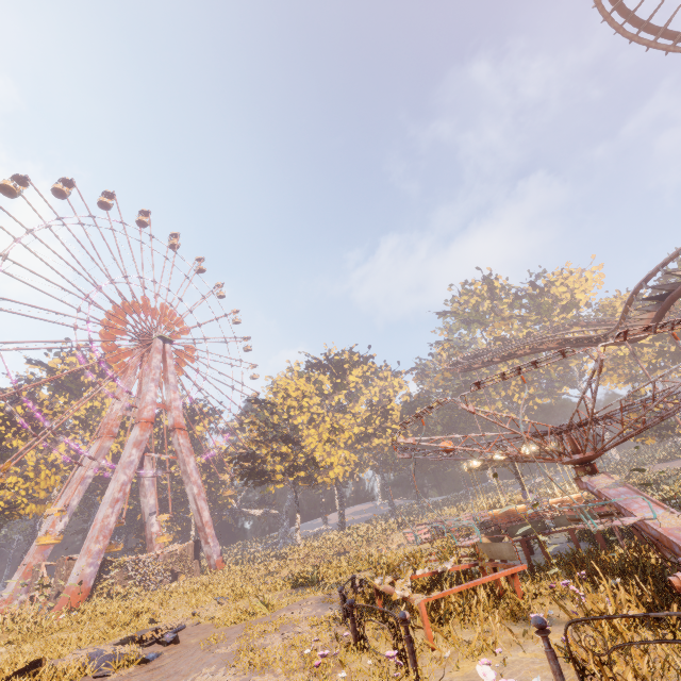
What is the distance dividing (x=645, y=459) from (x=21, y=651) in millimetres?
61659

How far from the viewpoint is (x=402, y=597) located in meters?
6.47

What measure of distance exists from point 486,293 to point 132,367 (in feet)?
212

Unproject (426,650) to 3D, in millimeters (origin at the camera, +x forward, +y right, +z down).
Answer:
(5508, 1386, 5017)

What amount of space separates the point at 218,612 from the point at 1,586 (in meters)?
95.8

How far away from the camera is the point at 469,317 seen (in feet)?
224

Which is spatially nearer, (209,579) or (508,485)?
(209,579)

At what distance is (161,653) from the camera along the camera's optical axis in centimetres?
991

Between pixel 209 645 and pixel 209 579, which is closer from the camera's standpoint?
pixel 209 645

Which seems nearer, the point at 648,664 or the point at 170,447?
the point at 648,664

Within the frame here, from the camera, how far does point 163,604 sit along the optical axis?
1730 centimetres

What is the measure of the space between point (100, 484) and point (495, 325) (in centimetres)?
7947

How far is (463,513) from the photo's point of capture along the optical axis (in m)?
42.7

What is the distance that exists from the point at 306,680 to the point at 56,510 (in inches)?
1343

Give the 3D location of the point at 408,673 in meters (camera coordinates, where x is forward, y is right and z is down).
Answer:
(4.74, 0.94, 4.63)

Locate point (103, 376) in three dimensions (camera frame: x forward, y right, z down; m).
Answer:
(64.31, -44.72, 6.73)

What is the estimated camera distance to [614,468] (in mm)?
45125

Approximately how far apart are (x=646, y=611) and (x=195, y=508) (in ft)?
134

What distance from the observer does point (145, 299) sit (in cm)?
4469

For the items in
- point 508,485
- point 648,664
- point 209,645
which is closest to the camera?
point 648,664

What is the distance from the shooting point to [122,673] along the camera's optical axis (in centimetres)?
884

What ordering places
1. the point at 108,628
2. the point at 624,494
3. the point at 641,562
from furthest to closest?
1. the point at 108,628
2. the point at 624,494
3. the point at 641,562

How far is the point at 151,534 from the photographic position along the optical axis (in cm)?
3897
